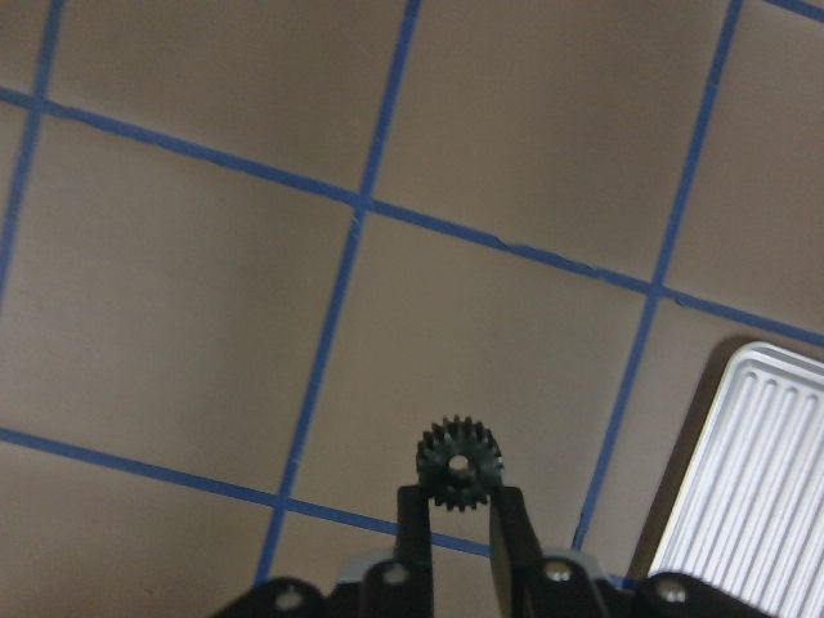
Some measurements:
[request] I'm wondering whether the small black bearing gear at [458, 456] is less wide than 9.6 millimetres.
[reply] No
